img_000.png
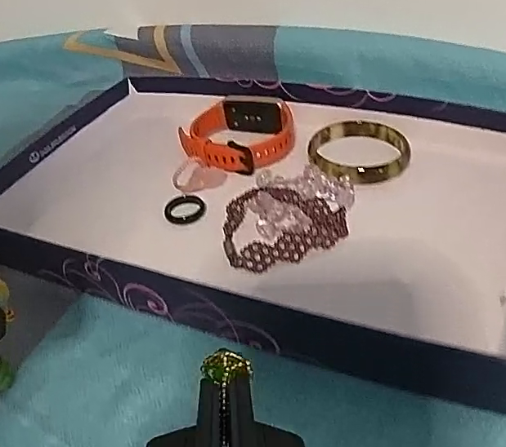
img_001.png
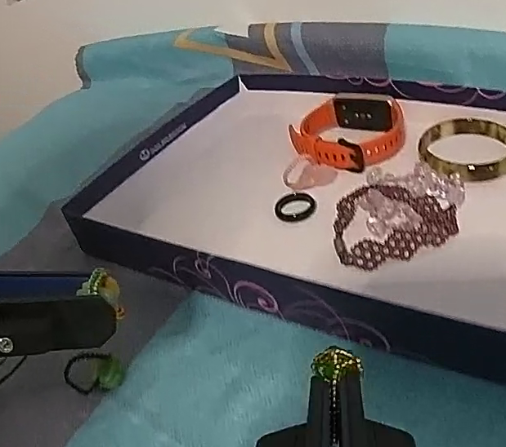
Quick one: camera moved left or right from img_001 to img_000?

right

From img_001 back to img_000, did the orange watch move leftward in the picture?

yes

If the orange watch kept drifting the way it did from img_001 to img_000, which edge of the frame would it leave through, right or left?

left

